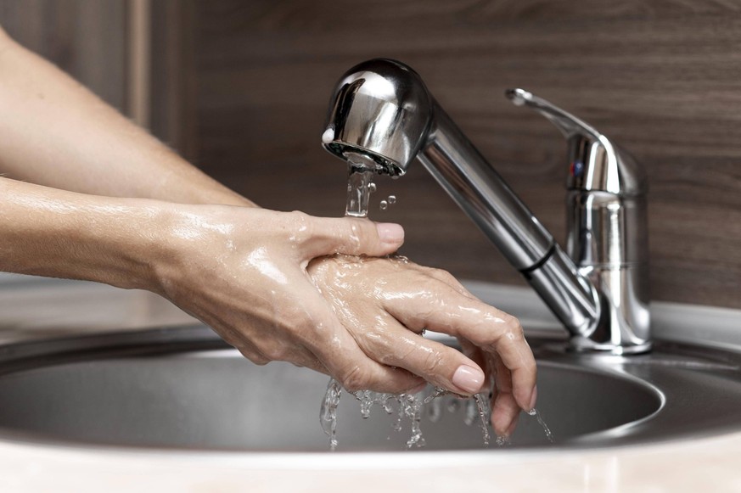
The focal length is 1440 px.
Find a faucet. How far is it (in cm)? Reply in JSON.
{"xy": [464, 173], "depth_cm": 91.4}
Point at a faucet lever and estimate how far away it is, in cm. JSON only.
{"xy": [587, 151], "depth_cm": 93.9}
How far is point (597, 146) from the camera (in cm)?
93.4
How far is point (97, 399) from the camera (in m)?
0.983
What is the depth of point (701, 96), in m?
0.998
